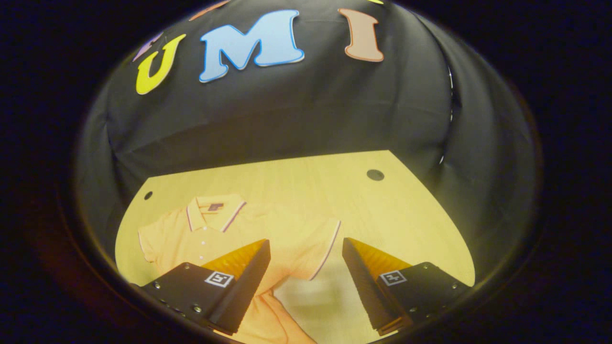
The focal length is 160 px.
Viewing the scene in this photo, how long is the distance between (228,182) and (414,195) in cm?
55.2

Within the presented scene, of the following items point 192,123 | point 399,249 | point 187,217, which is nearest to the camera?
point 399,249

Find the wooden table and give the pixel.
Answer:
(382, 215)

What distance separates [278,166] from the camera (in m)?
0.50

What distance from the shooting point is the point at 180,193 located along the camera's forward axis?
389mm

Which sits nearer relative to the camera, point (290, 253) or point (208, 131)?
point (290, 253)

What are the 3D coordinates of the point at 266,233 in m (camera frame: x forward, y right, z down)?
(0.287, -0.083, 0.134)

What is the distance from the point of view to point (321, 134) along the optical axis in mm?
500

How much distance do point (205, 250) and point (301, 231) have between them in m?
0.22

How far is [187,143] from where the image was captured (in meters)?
0.44

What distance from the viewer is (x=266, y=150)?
510mm

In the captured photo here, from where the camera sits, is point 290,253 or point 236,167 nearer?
point 290,253

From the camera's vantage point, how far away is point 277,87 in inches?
15.03

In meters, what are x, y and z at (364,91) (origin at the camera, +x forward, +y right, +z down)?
(0.406, 0.187, -0.314)

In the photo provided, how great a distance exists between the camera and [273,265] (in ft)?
0.73

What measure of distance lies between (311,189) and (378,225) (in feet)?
0.64

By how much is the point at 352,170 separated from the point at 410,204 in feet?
0.70

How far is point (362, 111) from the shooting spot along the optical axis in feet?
1.48

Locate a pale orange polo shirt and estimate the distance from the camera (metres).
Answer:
(210, 239), 0.258 metres
